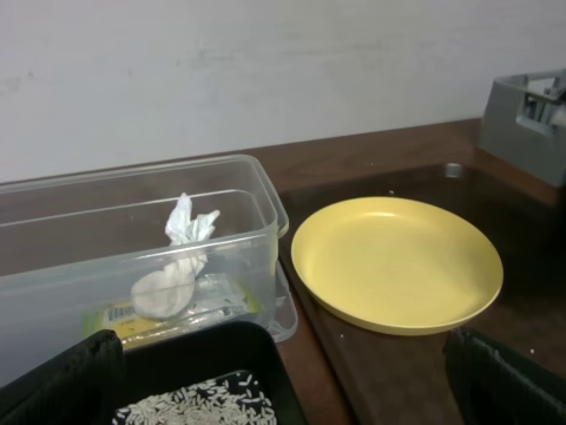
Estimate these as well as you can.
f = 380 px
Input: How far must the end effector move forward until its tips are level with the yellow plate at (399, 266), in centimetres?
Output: roughly 22.9 cm
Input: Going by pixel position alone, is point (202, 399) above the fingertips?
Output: no
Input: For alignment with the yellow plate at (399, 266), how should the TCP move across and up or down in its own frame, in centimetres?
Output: right by 10.9 cm / down by 13.0 cm
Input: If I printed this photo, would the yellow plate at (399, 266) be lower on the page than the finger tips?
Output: no
